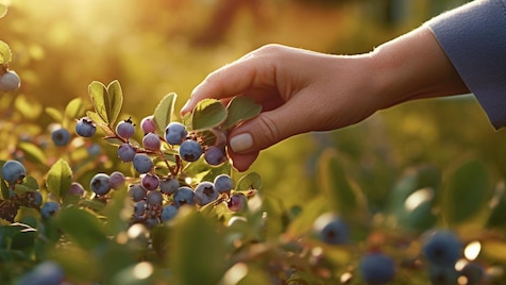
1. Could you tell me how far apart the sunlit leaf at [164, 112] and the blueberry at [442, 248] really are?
315 mm
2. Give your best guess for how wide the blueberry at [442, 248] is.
16 mm
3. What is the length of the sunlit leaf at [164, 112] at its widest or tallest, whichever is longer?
28 mm
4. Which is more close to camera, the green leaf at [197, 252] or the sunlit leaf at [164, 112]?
The green leaf
